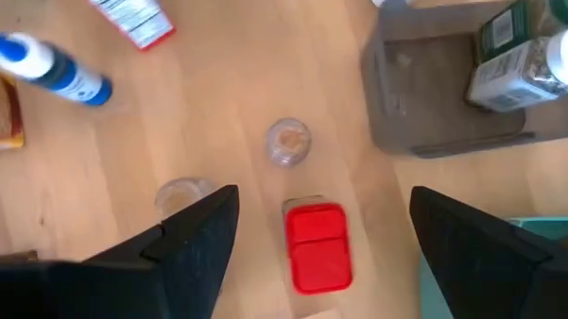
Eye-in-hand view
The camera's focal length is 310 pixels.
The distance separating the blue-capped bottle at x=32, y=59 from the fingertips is 0.235 m.
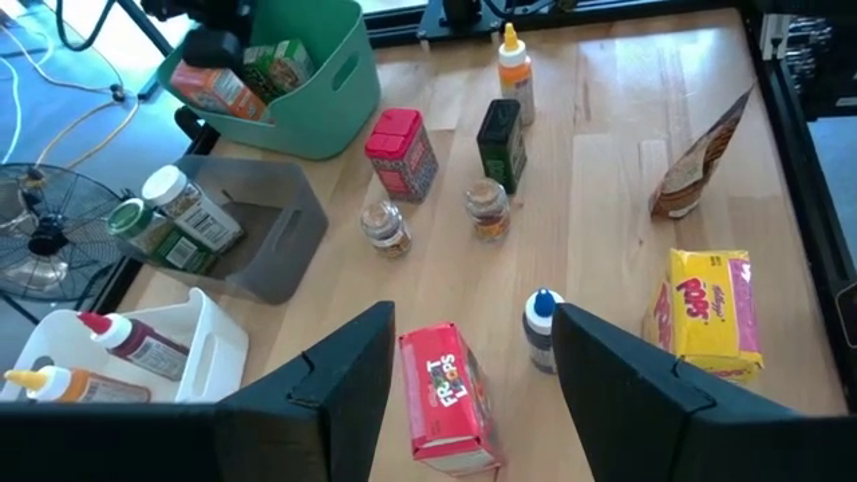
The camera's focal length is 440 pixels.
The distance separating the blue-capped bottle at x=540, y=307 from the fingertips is 0.187 m.
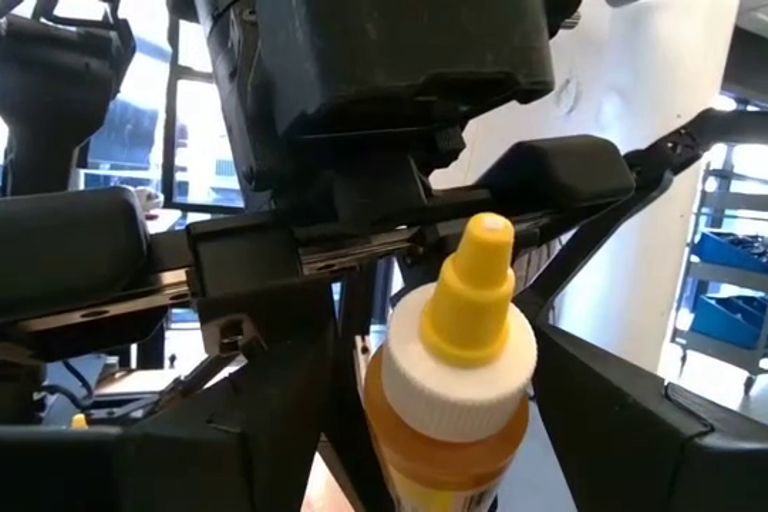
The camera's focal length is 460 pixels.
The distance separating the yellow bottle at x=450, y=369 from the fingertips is 0.030 m.
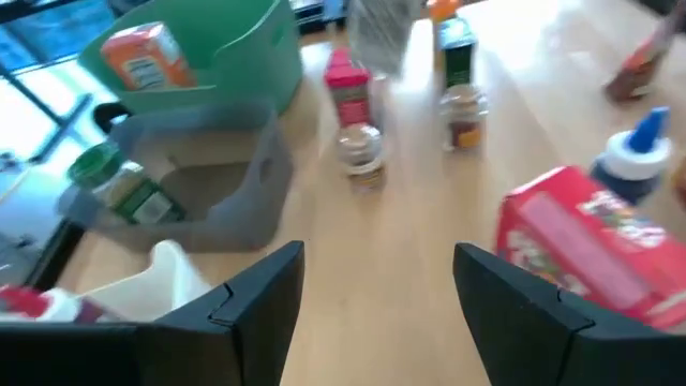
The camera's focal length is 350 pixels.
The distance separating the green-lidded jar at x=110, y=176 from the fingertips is 0.286 m.
